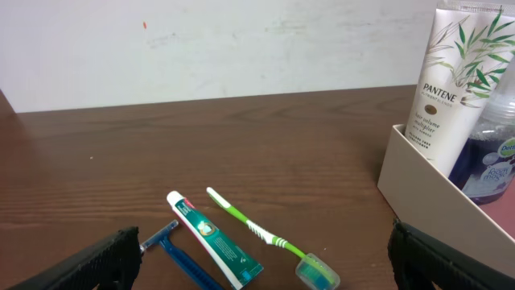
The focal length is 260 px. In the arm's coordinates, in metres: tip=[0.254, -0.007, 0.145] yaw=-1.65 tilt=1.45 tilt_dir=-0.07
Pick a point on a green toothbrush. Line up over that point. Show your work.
Green toothbrush: pixel (317, 275)
Where the gripper would land: below the picture
Gap right in the picture ≈ 0.048 m
Gap up in the picture ≈ 0.072 m
Picture right, in the arm's axes = (cos(yaw), sin(yaw)) = (cos(-1.65), sin(-1.65)) = (-0.079, -0.997)
Picture up, in the arm's axes = (-sin(yaw), cos(yaw)) = (0.997, -0.079)
Move = gap right * picture right + gap up * picture up = 0.048 * (-0.079, -0.997) + 0.072 * (0.997, -0.079) = (0.068, -0.054) m
New position = tip + move = (0.254, -0.007) + (0.068, -0.054) = (0.322, -0.061) m
Length of the move = sqrt(0.068^2 + (-0.054)^2) = 0.087 m
Already lined up (within 0.02 m)? 0.087 >= 0.02, so no
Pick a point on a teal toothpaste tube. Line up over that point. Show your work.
Teal toothpaste tube: pixel (240, 268)
Where the gripper would land: below the picture
Gap right in the picture ≈ -0.023 m
Gap up in the picture ≈ 0.082 m
Picture right, in the arm's axes = (cos(yaw), sin(yaw)) = (cos(-1.65), sin(-1.65)) = (-0.079, -0.997)
Picture up, in the arm's axes = (-sin(yaw), cos(yaw)) = (0.997, -0.079)
Move = gap right * picture right + gap up * picture up = -0.023 * (-0.079, -0.997) + 0.082 * (0.997, -0.079) = (0.084, 0.016) m
New position = tip + move = (0.254, -0.007) + (0.084, 0.016) = (0.338, 0.009) m
Length of the move = sqrt(0.084^2 + 0.016^2) = 0.086 m
Already lined up (within 0.02 m)? 0.086 >= 0.02, so no
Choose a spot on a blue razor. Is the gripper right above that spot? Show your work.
Blue razor: pixel (195, 272)
Where the gripper would land: below the picture
Gap right in the picture ≈ -0.066 m
Gap up in the picture ≈ 0.082 m
Picture right, in the arm's axes = (cos(yaw), sin(yaw)) = (cos(-1.65), sin(-1.65)) = (-0.079, -0.997)
Picture up, in the arm's axes = (-sin(yaw), cos(yaw)) = (0.997, -0.079)
Move = gap right * picture right + gap up * picture up = -0.066 * (-0.079, -0.997) + 0.082 * (0.997, -0.079) = (0.087, 0.059) m
New position = tip + move = (0.254, -0.007) + (0.087, 0.059) = (0.341, 0.052) m
Length of the move = sqrt(0.087^2 + 0.059^2) = 0.105 m
Lined up (within 0.02 m)? 0.105 >= 0.02, so no
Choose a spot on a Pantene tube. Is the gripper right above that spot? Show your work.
Pantene tube: pixel (471, 45)
Where the gripper would land: below the picture
Gap right in the picture ≈ 0.162 m
Gap up in the picture ≈ 0.146 m
Picture right, in the arm's axes = (cos(yaw), sin(yaw)) = (cos(-1.65), sin(-1.65)) = (-0.079, -0.997)
Picture up, in the arm's axes = (-sin(yaw), cos(yaw)) = (0.997, -0.079)
Move = gap right * picture right + gap up * picture up = 0.162 * (-0.079, -0.997) + 0.146 * (0.997, -0.079) = (0.133, -0.173) m
New position = tip + move = (0.254, -0.007) + (0.133, -0.173) = (0.387, -0.180) m
Length of the move = sqrt(0.133^2 + (-0.173)^2) = 0.218 m
Lined up (within 0.02 m)? 0.218 >= 0.02, so no
